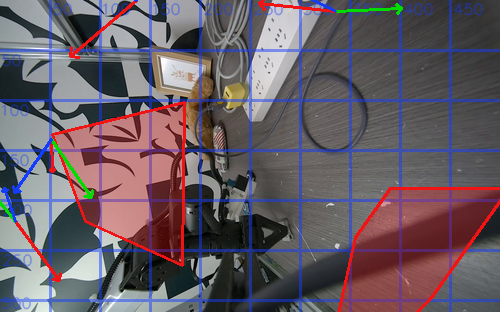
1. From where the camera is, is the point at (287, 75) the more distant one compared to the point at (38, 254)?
no
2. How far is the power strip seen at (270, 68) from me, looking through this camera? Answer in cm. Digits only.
28.8
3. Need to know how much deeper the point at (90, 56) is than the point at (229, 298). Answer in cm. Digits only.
54.8
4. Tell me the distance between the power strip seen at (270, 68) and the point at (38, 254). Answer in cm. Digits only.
83.0
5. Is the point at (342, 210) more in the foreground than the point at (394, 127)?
no
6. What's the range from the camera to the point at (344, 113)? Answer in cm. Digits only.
22.0
